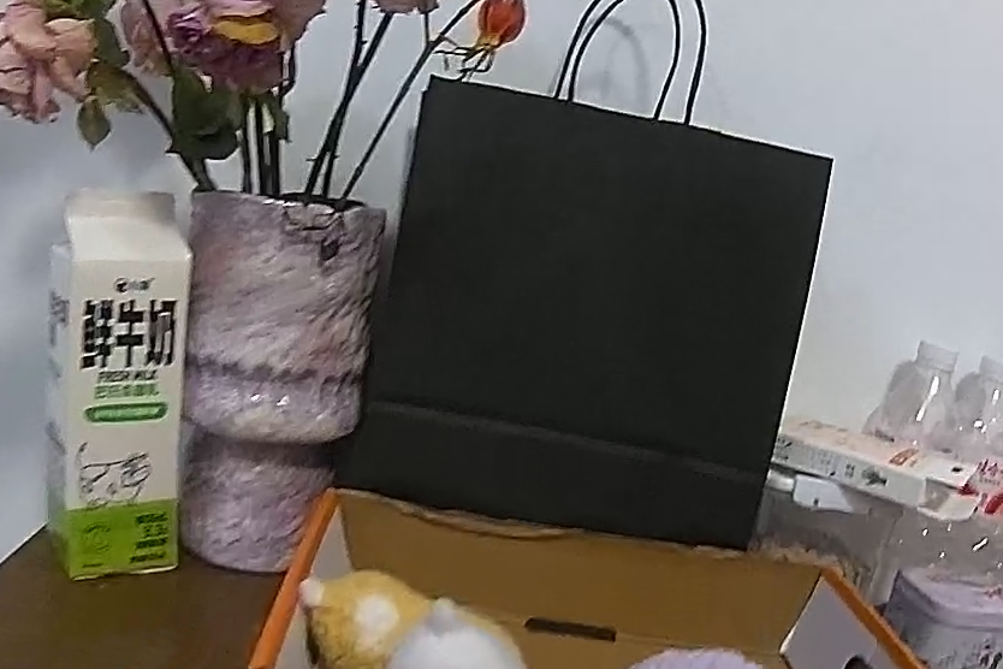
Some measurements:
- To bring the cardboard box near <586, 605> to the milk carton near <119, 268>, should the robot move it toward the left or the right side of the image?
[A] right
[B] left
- B
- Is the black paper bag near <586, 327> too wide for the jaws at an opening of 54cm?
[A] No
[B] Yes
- A
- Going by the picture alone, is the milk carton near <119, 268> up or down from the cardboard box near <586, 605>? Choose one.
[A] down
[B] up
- B
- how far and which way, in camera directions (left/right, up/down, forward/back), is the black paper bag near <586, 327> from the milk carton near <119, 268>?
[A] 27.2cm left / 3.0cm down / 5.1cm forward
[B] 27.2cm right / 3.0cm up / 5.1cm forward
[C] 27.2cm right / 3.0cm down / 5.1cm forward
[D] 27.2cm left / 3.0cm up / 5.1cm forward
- C
